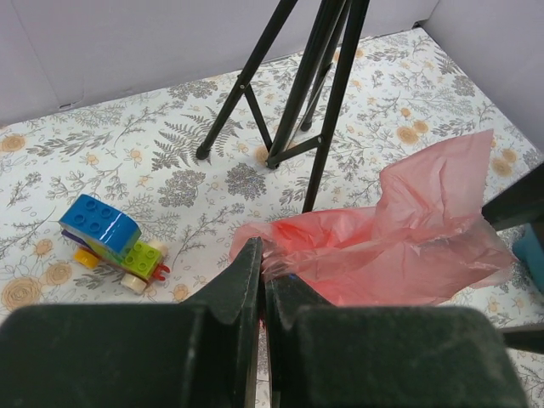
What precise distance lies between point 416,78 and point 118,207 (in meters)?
0.603

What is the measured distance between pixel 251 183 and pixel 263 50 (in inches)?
8.08

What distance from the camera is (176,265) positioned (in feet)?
1.363

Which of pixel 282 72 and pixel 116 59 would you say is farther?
pixel 282 72

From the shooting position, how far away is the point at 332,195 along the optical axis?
1.649 feet

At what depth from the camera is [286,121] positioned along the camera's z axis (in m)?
0.404

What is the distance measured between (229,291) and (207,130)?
1.503 ft

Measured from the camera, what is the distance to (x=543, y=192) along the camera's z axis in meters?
0.169

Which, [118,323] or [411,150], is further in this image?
[411,150]

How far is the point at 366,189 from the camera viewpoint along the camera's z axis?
519mm

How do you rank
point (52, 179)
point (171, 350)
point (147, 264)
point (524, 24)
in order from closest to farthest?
point (171, 350), point (147, 264), point (52, 179), point (524, 24)

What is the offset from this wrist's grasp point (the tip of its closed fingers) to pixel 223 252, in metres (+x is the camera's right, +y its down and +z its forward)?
(-0.052, 0.041, 0.284)

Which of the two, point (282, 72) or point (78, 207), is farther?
point (282, 72)

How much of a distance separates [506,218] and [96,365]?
21.4 centimetres

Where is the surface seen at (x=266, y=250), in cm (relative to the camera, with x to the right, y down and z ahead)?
(0.0, 1.6, 12.6)

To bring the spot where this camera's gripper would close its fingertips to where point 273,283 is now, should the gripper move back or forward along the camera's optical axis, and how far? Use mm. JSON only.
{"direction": "back", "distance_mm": 56}

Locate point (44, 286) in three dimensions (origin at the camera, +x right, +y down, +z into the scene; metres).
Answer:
(-0.253, 0.091, 0.378)

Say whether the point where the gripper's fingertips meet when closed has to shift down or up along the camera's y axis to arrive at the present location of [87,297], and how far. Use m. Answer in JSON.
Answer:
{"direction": "down", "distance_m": 0.087}

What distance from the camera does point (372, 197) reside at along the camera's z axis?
0.515 metres

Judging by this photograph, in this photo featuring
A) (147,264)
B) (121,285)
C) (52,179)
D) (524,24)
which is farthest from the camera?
(524,24)

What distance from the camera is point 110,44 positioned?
44.7 cm

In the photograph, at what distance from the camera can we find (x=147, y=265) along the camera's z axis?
0.363m

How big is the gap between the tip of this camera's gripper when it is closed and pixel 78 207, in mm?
226

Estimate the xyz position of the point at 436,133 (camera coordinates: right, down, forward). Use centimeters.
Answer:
(31.2, -13.3, 60.3)

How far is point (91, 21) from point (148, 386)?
50.0 centimetres

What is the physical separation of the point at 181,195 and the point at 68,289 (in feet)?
0.578

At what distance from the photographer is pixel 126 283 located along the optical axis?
37.4 centimetres
